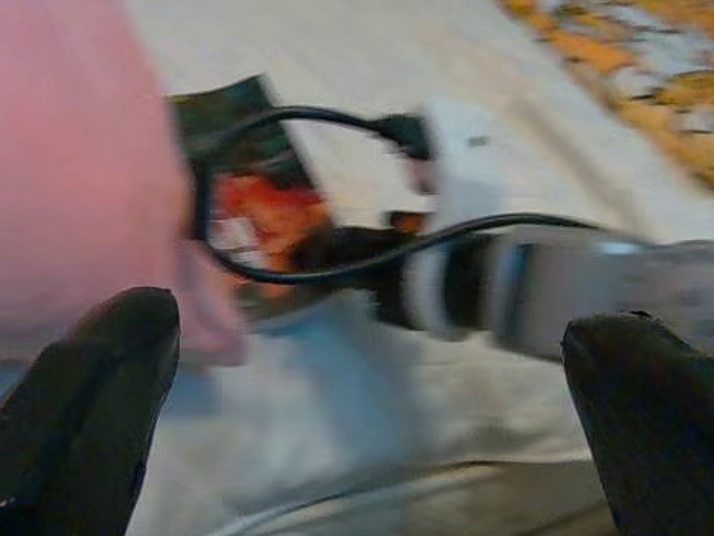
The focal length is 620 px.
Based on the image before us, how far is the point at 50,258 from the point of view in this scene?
21.4 centimetres

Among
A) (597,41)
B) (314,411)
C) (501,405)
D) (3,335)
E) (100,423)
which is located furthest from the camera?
(597,41)

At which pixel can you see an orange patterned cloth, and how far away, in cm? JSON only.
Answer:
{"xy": [621, 21], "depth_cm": 98.7}

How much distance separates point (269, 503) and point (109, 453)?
27.2 cm

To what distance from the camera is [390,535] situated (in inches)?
17.14

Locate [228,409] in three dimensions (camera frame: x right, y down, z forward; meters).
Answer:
(-0.066, 0.073, 0.312)

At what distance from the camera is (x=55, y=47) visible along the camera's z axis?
0.257m

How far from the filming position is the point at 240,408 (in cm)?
31.6

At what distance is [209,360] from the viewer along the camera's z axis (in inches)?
10.66

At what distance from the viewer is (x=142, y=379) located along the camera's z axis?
8.2 cm

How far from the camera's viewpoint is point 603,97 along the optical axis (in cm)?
78.3

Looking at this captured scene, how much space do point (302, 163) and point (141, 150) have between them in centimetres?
19.5

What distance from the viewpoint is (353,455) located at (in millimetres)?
355

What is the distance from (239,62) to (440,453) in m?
0.369

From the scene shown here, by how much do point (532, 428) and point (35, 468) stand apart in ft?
1.343

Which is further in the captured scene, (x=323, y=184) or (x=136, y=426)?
(x=323, y=184)

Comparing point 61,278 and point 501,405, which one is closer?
point 61,278

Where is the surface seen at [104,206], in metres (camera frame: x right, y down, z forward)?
(-0.097, -0.024, 0.231)
